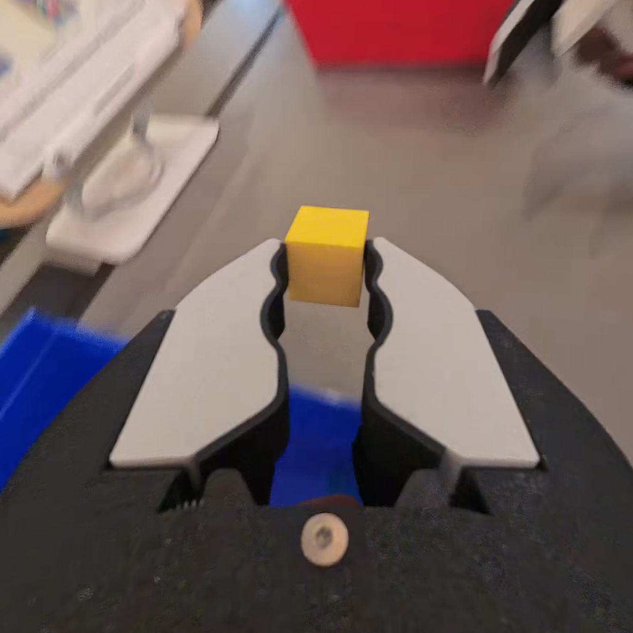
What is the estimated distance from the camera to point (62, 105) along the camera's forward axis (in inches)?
12.93

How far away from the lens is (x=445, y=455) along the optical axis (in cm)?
6.5

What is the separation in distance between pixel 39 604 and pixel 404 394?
0.06m

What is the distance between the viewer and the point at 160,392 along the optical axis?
0.08 meters

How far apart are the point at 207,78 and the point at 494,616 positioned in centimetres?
69.3

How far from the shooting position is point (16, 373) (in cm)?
29.5

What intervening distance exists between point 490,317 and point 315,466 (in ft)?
0.74

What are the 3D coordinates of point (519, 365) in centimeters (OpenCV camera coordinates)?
(4.2, 0.9, 7.9)

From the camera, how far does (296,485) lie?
0.29 metres

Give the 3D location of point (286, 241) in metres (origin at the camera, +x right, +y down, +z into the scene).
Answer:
(-0.009, -0.025, 0.121)

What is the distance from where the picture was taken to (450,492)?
0.07 m

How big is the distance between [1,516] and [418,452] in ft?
0.21

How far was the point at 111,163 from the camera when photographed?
0.53 metres

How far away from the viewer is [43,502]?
6.2 centimetres

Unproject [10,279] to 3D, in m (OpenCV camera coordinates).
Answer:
(-0.375, -0.050, 0.486)

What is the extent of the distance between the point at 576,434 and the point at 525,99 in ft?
1.43

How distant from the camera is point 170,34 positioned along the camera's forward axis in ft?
1.21
